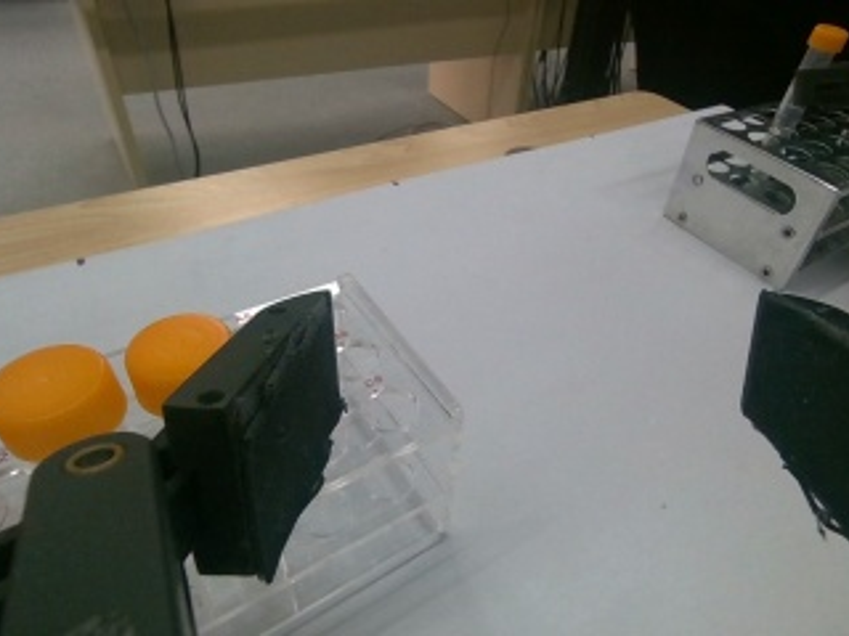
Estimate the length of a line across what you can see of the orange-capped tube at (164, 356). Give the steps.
True size ≈ 1.9 cm
Opposite edges: (136, 388), (200, 317)
Size in pixels = √((200 − 136)² + (388 − 317)²) = 96 px
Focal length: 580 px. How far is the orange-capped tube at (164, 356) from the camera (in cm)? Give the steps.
Distance = focal length × true size / size in pixels = 580 × 1.9 / 96 = 11.5 cm
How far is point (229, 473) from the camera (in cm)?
6.5
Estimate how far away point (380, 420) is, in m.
0.173
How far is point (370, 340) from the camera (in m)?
0.194
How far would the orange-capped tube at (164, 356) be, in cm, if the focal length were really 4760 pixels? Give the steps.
Distance = focal length × true size / size in pixels = 4760 × 1.9 / 96 = 94.2 cm
